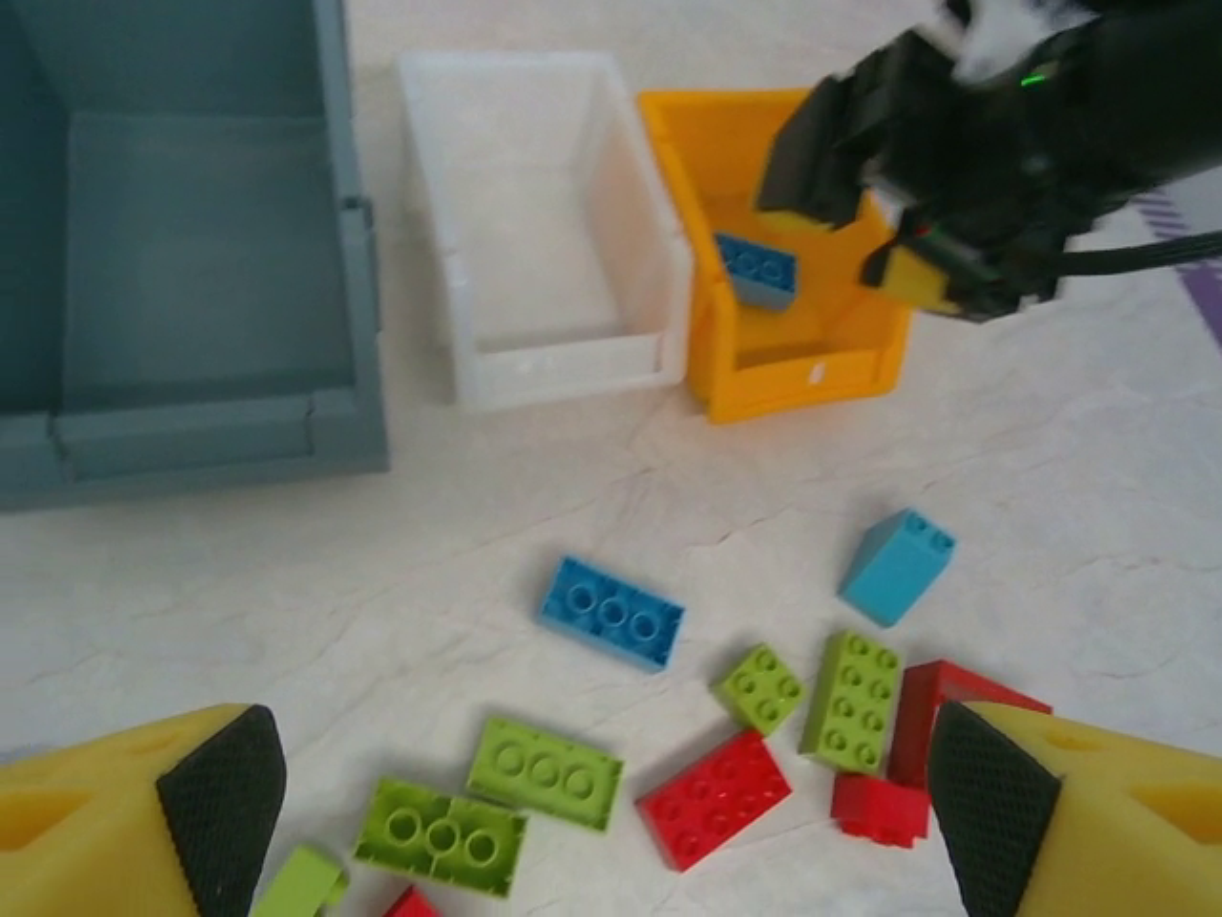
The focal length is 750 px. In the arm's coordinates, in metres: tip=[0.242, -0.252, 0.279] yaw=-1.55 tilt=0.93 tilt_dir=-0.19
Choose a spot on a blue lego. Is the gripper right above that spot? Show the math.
Blue lego: pixel (592, 606)
Spot straight below the gripper: (442, 796)
Offset right in the picture ≈ 0.062 m
Offset up in the picture ≈ 0.080 m
Picture right, in the arm's axes = (cos(yaw), sin(yaw)) = (cos(-1.55), sin(-1.55)) = (0.021, -1.000)
Picture up, in the arm's axes = (-sin(yaw), cos(yaw)) = (1.000, 0.021)
Move = offset right × picture right + offset up × picture up = 0.062 × (0.021, -1.000) + 0.080 × (1.000, 0.021) = (0.081, -0.060) m
Goal = tip + move = (0.242, -0.252) + (0.081, -0.060) = (0.323, -0.312) m
Distance to move = √(0.081² + (-0.060)²) = 0.101 m
Lined up (within 0.02 m)? 0.101 ≥ 0.02, so no
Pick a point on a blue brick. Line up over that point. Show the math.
Blue brick: pixel (760, 272)
Spot straight below the gripper: (442, 796)
Offset right in the picture ≈ 0.161 m
Offset up in the picture ≈ 0.283 m
Picture right, in the arm's axes = (cos(yaw), sin(yaw)) = (cos(-1.55), sin(-1.55)) = (0.021, -1.000)
Picture up, in the arm's axes = (-sin(yaw), cos(yaw)) = (1.000, 0.021)
Move = offset right × picture right + offset up × picture up = 0.161 × (0.021, -1.000) + 0.283 × (1.000, 0.021) = (0.286, -0.155) m
Goal = tip + move = (0.242, -0.252) + (0.286, -0.155) = (0.528, -0.407) m
Distance to move = √(0.286² + (-0.155)²) = 0.325 m
Lined up already (within 0.02 m)? 0.325 ≥ 0.02, so no
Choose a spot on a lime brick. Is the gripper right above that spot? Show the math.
Lime brick: pixel (860, 677)
Spot straight below the gripper: (442, 796)
Offset right in the picture ≈ 0.195 m
Offset up in the picture ≈ 0.052 m
Picture right, in the arm's axes = (cos(yaw), sin(yaw)) = (cos(-1.55), sin(-1.55)) = (0.021, -1.000)
Picture up, in the arm's axes = (-sin(yaw), cos(yaw)) = (1.000, 0.021)
Move = offset right × picture right + offset up × picture up = 0.195 × (0.021, -1.000) + 0.052 × (1.000, 0.021) = (0.056, -0.194) m
Goal = tip + move = (0.242, -0.252) + (0.056, -0.194) = (0.298, -0.446) m
Distance to move = √(0.056² + (-0.194)²) = 0.202 m
Lined up (within 0.02 m)? 0.202 ≥ 0.02, so no
